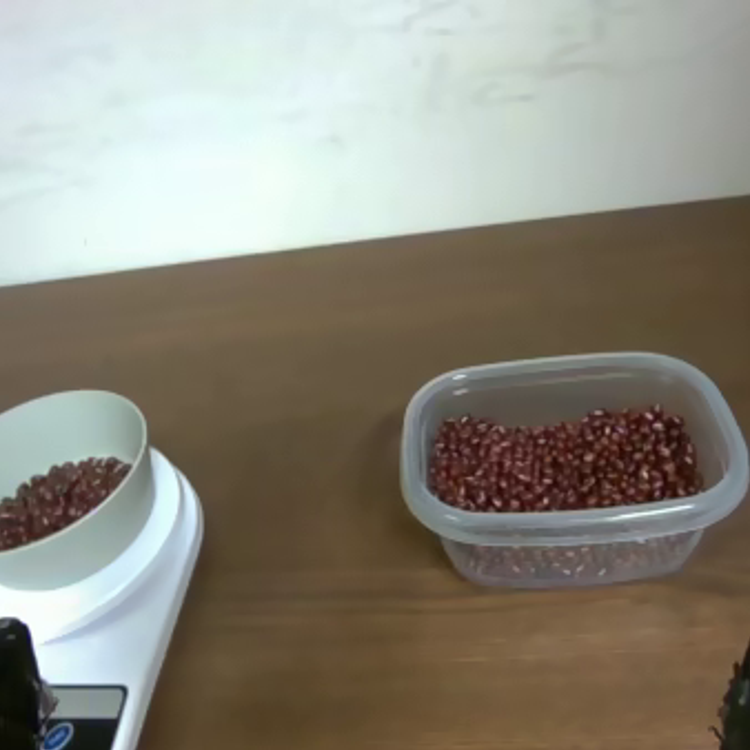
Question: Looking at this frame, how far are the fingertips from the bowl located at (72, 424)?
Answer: I'd put it at 0.380 m.

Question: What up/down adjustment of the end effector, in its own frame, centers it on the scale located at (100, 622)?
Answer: Shift 0.185 m down.

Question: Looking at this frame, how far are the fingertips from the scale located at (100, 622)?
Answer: I'd put it at 0.320 m.

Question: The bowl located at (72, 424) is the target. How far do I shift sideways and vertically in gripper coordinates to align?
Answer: Move 0.191 m left and 0.119 m down.

